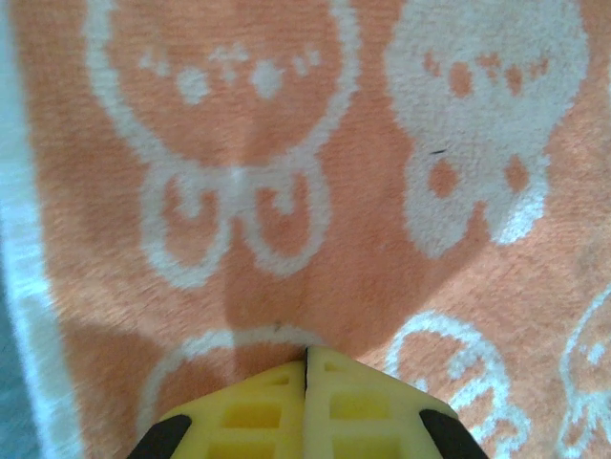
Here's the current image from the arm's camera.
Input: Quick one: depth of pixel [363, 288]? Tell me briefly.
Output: About 9.5 centimeters from the camera.
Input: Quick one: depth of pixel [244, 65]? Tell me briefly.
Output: About 7.7 centimeters from the camera.
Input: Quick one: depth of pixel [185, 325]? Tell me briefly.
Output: About 8.5 centimeters from the camera.
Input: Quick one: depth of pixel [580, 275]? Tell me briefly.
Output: About 11.5 centimeters from the camera.
